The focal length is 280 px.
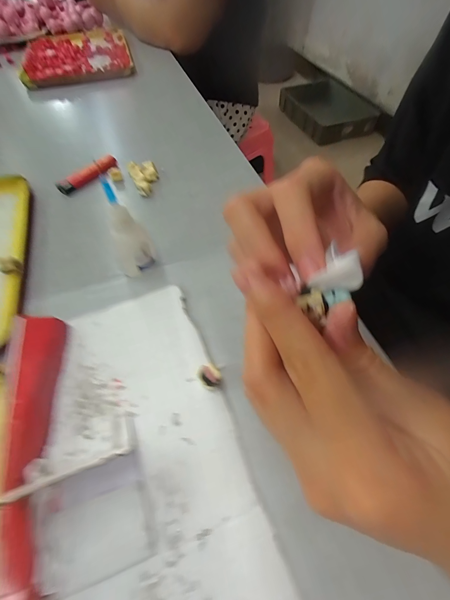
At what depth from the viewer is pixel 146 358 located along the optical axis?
21.8 centimetres

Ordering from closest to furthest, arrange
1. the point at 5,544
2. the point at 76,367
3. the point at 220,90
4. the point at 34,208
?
the point at 5,544, the point at 76,367, the point at 34,208, the point at 220,90

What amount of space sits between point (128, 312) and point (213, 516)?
158mm

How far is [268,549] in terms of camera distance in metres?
0.154

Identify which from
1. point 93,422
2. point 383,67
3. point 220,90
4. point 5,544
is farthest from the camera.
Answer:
point 383,67

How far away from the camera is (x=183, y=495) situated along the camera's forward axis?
0.552 feet

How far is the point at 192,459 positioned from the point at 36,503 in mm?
87

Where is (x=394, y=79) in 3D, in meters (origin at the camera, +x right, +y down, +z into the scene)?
(0.958, -1.242, 1.584)

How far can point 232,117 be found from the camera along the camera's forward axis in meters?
0.828

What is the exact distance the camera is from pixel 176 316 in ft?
0.775

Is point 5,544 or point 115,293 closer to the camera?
point 5,544

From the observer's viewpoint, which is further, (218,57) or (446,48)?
(218,57)

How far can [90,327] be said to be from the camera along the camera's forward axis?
0.756 ft

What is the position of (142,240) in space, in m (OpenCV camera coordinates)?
(-0.072, -0.052, 0.244)

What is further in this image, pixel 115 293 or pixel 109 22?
pixel 109 22

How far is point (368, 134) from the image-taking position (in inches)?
68.65

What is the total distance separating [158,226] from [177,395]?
6.88 inches

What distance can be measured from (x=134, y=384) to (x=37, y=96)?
551 millimetres

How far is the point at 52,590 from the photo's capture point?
5.51 inches

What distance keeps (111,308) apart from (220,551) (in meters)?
0.184

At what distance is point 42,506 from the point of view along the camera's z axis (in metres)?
0.154

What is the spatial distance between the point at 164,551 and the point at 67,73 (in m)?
0.705

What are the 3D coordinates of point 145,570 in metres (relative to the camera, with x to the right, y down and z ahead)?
(-0.042, 0.144, 0.150)
